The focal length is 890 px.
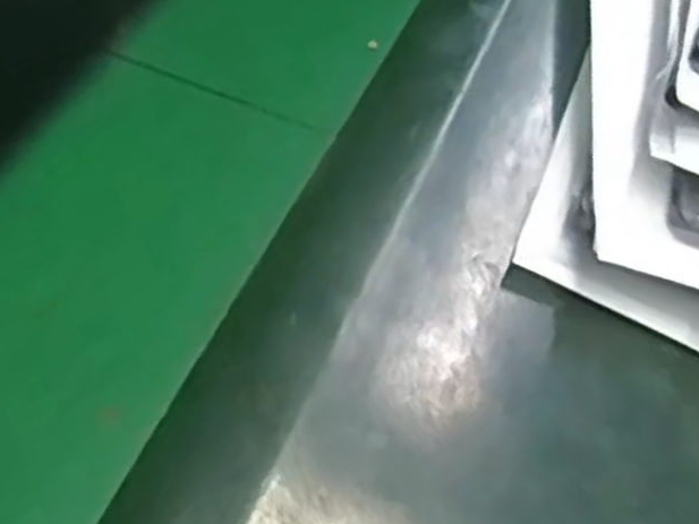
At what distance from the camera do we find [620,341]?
0.366m

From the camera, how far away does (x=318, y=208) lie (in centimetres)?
38.4

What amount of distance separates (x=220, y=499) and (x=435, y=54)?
25.0cm

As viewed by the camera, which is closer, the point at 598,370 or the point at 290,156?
the point at 598,370

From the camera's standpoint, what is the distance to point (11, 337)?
1.118 ft

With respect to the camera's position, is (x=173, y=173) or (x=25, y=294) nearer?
(x=25, y=294)

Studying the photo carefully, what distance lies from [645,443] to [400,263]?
106 mm

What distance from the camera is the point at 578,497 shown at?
331 millimetres

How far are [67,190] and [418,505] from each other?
0.196m

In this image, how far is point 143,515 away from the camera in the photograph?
30.0cm

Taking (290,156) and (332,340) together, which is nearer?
(332,340)

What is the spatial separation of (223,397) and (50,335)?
76 millimetres

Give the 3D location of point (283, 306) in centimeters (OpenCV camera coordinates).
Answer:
(-2.7, 1.6, 35.0)

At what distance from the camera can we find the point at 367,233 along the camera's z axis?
1.248 ft

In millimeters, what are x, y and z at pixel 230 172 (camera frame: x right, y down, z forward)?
(-54, -40, 391)

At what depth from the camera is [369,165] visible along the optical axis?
0.403 meters

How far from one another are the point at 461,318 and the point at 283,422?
0.270ft

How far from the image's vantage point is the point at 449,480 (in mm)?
322

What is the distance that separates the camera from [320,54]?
462mm

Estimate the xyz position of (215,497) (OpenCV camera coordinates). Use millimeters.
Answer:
(-46, 77, 305)

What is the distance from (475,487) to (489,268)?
9.0cm
